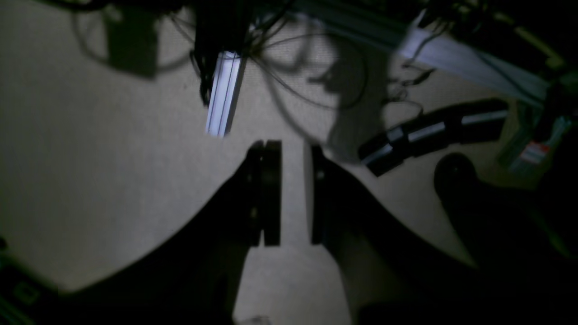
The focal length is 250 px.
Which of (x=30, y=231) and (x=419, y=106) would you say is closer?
(x=419, y=106)

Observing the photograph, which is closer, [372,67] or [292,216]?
[372,67]

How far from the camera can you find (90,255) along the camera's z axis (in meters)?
1.173

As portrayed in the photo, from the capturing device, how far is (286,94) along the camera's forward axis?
0.706m

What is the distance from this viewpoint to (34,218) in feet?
3.635

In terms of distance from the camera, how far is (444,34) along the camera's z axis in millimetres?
537

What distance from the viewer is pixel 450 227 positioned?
0.849 meters

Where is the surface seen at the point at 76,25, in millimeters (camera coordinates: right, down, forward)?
(-606, -390, 691)

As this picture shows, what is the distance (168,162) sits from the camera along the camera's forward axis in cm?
87.2

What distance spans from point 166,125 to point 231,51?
355 millimetres

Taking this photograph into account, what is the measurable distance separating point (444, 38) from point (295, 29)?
345 mm

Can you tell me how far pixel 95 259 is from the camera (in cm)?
118.2

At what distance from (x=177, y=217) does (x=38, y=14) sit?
29.70 inches

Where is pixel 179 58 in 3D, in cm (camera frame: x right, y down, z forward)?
(-31.2, -29.8, 70.1)

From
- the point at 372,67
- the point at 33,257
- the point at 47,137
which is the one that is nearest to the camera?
the point at 372,67

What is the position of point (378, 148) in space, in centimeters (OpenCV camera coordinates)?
(25.5, -4.2, 71.3)

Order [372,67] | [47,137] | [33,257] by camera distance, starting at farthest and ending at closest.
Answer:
[33,257]
[47,137]
[372,67]

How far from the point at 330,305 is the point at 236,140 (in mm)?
868

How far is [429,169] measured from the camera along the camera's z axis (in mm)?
756

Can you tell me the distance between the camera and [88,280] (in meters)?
1.277

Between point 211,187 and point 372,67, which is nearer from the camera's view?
point 372,67

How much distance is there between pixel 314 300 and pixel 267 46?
41.56 inches

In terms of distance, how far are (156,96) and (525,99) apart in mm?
986
